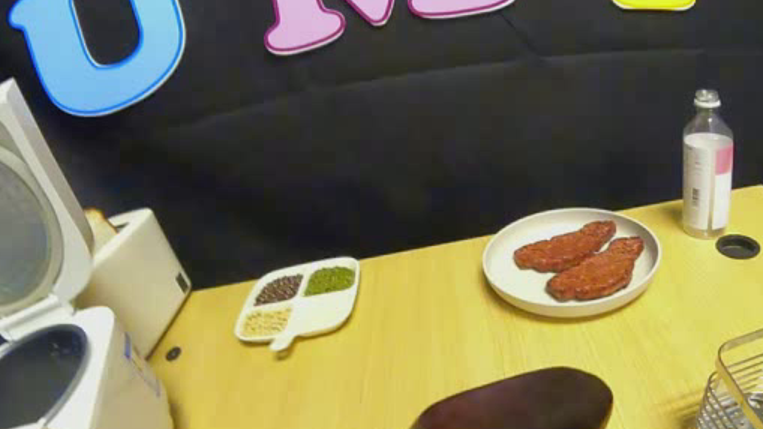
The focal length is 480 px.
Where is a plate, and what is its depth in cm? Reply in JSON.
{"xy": [514, 282], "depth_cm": 52.9}
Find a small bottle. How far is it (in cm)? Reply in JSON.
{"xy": [708, 137], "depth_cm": 47.6}
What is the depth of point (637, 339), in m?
0.418
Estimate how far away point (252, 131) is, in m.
0.640
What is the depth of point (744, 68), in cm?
68.5
